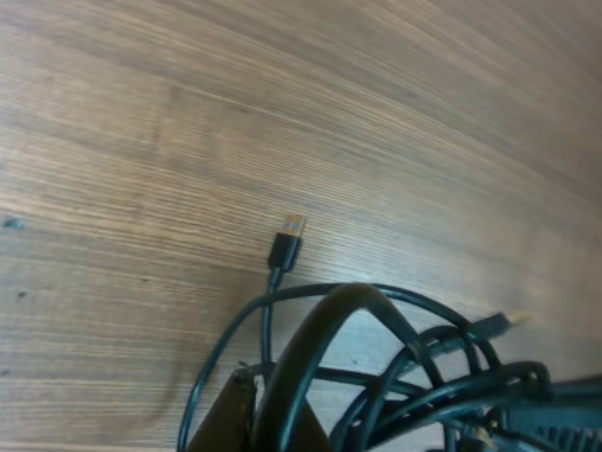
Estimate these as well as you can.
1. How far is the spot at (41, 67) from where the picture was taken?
23.5 centimeters
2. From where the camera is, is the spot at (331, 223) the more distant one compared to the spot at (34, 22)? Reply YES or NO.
YES
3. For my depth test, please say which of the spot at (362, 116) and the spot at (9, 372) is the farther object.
The spot at (362, 116)
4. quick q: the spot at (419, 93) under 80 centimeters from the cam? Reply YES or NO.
YES
